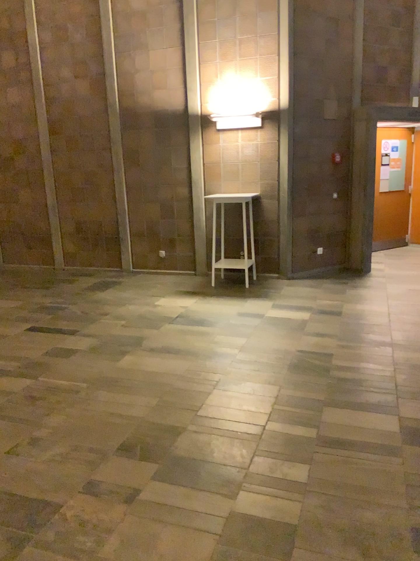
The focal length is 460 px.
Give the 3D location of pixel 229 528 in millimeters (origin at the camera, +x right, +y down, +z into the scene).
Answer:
(89, 1095, 2008)

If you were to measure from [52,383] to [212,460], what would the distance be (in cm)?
153

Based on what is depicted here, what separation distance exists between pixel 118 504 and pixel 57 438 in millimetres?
735

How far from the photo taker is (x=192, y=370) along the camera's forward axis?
3592mm

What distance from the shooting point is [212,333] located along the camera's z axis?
14.4ft

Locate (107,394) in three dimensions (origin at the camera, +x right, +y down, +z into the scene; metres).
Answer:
(-0.71, 0.83, 3.23)

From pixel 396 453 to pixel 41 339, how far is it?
3.20 m

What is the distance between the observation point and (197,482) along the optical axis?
2.31 meters

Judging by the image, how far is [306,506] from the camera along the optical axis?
6.97ft

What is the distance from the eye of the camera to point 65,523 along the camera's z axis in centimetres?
206

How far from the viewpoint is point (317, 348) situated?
155 inches

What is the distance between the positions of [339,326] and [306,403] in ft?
5.16

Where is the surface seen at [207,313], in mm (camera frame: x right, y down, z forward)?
(-14, 417, 4973)

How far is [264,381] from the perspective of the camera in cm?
337

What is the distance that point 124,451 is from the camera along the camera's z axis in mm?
2566

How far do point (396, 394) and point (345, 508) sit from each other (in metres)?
1.21

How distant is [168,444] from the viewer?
8.61 feet
